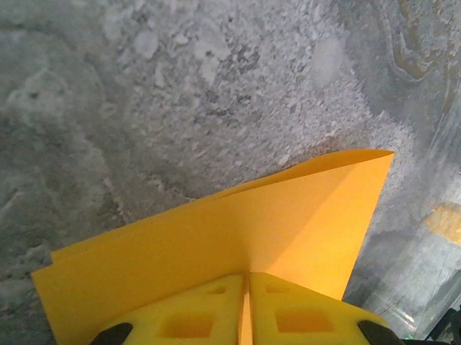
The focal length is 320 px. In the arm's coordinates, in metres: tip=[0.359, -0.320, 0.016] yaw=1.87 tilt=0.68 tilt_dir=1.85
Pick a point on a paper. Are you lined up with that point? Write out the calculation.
Paper: at (294, 224)
Spot straight below the gripper: (240, 288)
Offset right in the image ≈ 0.016 m
Offset up in the image ≈ 0.018 m
Image right, in the arm's axes = (cos(yaw), sin(yaw)) = (cos(1.87), sin(1.87)) = (-0.295, 0.956)
Image up, in the arm's axes = (-sin(yaw), cos(yaw)) = (-0.956, -0.295)
Move = offset right × image right + offset up × image up = 0.016 × (-0.295, 0.956) + 0.018 × (-0.956, -0.295) = (-0.022, 0.010) m
Goal = tip + move = (0.359, -0.320) + (-0.022, 0.010) = (0.337, -0.310) m
Length of the move = √((-0.022)² + 0.010²) = 0.024 m
Lined up (within 0.02 m)? 0.024 ≥ 0.02, so no
